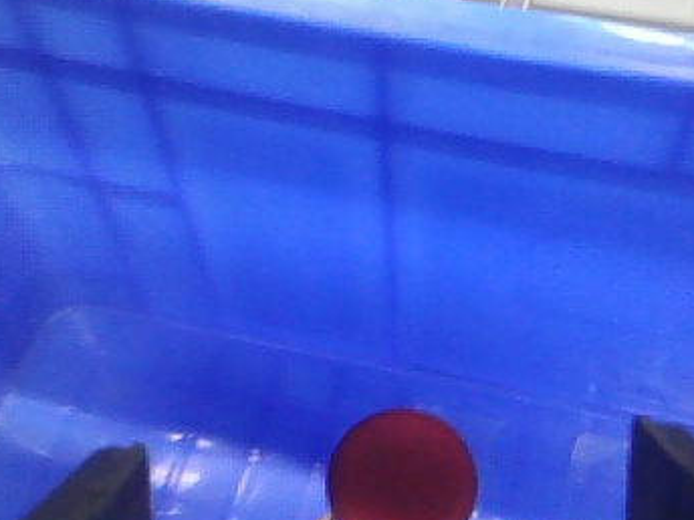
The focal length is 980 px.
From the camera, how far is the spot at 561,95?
0.208 m
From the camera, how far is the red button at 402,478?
0.240 m
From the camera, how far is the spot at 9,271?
0.321 m
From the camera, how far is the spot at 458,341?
0.306 m
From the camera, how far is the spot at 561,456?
0.312 m
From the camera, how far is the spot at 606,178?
0.226 m
